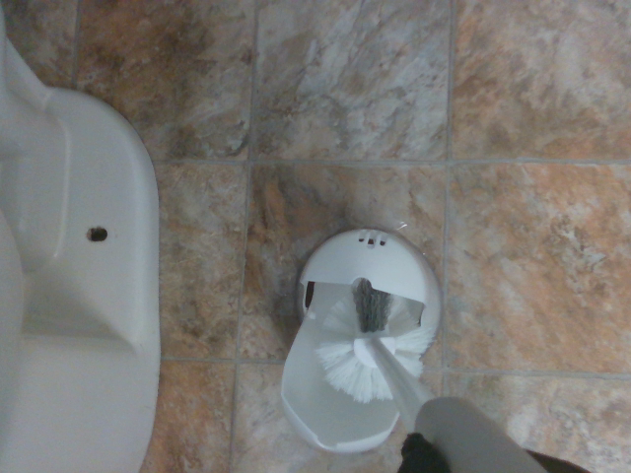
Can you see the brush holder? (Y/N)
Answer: Y.
